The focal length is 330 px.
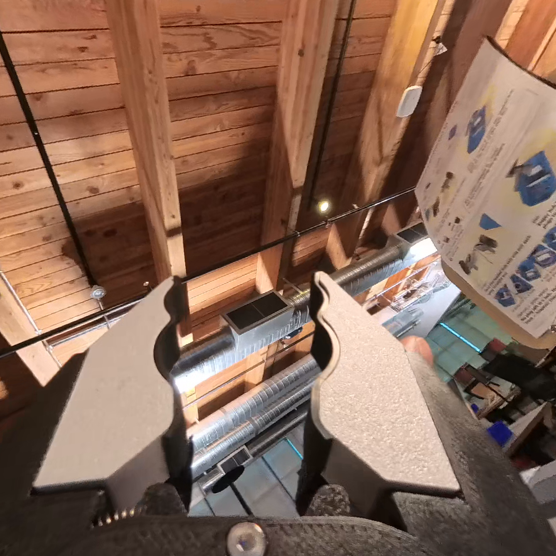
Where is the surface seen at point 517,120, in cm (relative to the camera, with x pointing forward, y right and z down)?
(51.6, 31.8, -20.7)

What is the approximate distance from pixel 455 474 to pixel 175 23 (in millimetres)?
2678

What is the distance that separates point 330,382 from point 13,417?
4.03 meters

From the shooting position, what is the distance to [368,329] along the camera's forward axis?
0.11m

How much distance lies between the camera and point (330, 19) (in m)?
2.44

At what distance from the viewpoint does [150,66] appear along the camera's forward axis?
1823mm

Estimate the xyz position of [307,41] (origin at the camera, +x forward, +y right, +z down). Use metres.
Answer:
(2.512, 0.168, -1.587)

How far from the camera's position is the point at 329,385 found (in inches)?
3.29

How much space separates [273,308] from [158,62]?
2.17 metres

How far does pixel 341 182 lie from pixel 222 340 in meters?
2.42

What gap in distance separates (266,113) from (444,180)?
2.59m

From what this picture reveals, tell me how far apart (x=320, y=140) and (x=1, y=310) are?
310.8 centimetres

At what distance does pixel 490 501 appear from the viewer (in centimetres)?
6.1

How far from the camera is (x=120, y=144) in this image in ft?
7.53

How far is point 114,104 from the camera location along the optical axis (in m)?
2.15

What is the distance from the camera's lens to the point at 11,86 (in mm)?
1763

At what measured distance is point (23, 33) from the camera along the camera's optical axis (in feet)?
5.57

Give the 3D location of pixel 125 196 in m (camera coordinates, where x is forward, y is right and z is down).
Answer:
(2.515, -1.179, -0.601)
